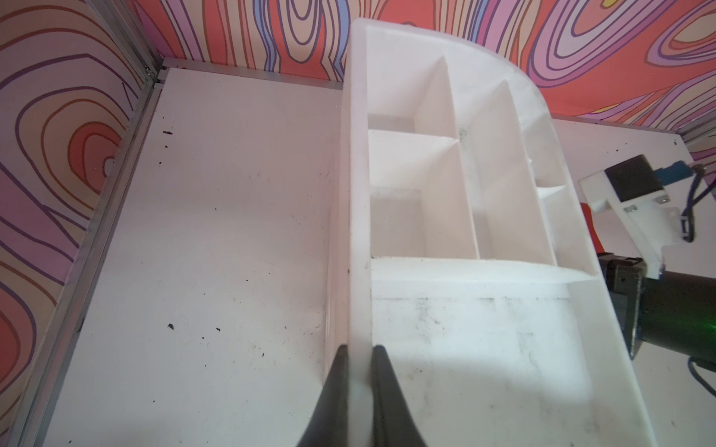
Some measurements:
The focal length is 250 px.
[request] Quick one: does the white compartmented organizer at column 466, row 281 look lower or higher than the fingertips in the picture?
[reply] higher
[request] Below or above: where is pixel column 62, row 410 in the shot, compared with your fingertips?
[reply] below
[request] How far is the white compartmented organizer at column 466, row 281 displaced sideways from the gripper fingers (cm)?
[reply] right by 6.8 centimetres
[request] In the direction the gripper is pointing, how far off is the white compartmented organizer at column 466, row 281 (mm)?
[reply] 64 millimetres
